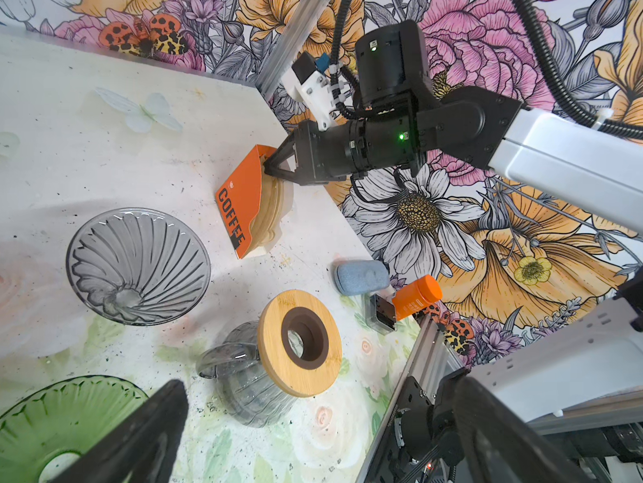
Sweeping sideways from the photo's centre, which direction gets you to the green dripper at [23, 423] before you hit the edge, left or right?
left
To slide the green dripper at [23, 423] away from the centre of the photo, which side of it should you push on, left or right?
right
